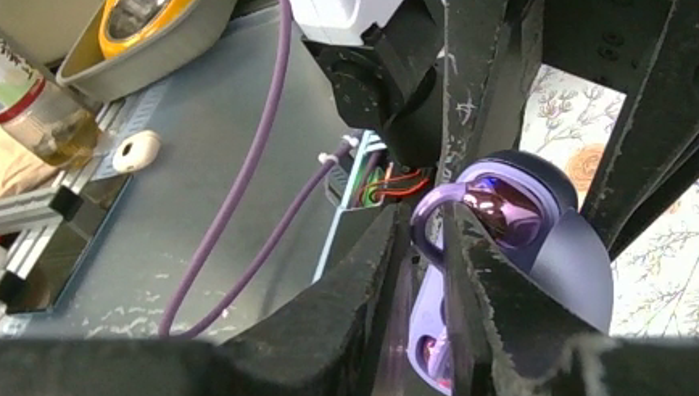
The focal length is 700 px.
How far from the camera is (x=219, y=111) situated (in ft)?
2.49

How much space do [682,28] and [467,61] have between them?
4.9 cm

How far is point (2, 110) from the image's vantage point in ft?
2.64

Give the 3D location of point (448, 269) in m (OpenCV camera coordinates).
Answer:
(0.020, 0.014, 0.138)

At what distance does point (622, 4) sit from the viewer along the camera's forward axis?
16.3cm

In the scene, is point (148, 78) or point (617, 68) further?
point (148, 78)

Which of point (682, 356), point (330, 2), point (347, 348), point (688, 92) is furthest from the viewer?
point (330, 2)

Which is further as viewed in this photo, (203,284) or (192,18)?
(192,18)

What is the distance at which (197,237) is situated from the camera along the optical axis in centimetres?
63.6

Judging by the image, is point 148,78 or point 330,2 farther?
point 148,78

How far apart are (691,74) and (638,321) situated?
10.26 inches

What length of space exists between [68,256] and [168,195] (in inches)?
4.72

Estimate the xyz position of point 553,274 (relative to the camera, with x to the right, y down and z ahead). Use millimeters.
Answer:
(39, 15, 133)

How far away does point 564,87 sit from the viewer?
0.50m

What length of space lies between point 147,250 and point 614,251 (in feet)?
1.83

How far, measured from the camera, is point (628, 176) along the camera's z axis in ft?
0.49

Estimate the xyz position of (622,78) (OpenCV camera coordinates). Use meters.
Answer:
(0.077, -0.034, 0.187)

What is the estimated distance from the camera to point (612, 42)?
17.7 centimetres

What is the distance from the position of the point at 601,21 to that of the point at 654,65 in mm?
41

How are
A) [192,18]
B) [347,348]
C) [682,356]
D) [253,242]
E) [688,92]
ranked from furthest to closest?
1. [192,18]
2. [253,242]
3. [688,92]
4. [347,348]
5. [682,356]

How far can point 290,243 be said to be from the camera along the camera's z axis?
0.56 m

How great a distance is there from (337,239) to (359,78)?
0.482ft

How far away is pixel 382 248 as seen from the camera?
120 millimetres
